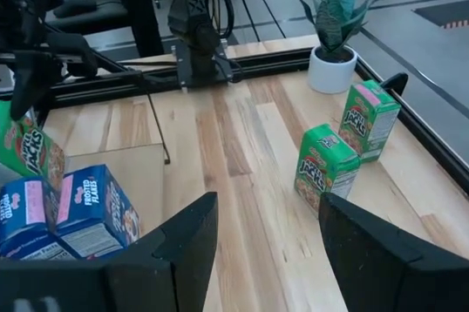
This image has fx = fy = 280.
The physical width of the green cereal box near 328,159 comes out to 0.090 m.
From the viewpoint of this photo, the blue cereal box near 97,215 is 0.248 m away.
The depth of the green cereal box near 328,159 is 0.350 m.
